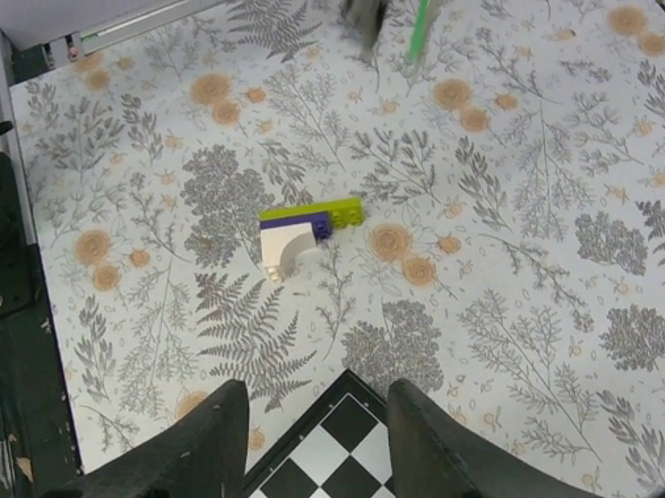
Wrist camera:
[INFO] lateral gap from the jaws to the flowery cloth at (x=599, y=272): 25 cm to the right.
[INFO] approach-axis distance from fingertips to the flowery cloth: 28 cm.
